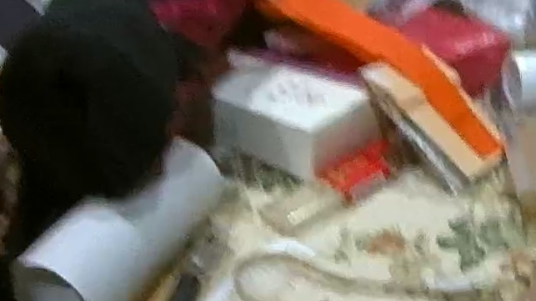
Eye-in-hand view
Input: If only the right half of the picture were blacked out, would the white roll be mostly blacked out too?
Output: no
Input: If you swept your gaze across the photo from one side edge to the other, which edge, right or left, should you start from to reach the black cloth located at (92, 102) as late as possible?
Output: right
